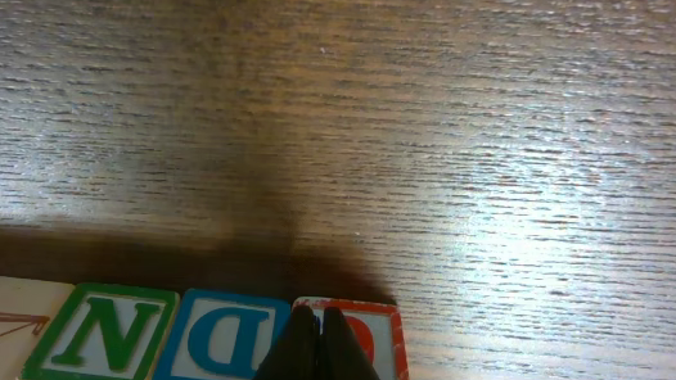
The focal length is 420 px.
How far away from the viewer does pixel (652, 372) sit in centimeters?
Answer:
13.5 cm
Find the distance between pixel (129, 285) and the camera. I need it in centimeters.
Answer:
11.6 cm
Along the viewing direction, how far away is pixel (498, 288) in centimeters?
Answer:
11.3 cm
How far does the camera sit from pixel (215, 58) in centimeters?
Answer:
7.6 cm
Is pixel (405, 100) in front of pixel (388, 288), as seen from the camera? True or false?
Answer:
True
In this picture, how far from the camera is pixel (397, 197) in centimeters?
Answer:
9.6 cm
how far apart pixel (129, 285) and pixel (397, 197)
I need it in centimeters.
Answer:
8.0 cm
